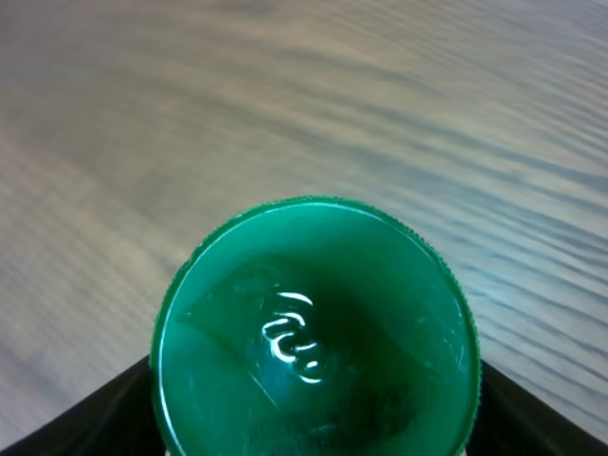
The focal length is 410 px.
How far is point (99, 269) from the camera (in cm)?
17.7
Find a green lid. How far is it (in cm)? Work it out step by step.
Pixel: (316, 352)
Endpoints: (156, 326), (473, 326)
Size in pixels = 473 − 156 = 317 px
Actual size ≈ 6.0 cm
Depth = focal length × actual size / size in pixels = 410 × 6.0 / 317 = 7.8 cm
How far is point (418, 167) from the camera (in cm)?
17.2
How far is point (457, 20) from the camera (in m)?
0.18
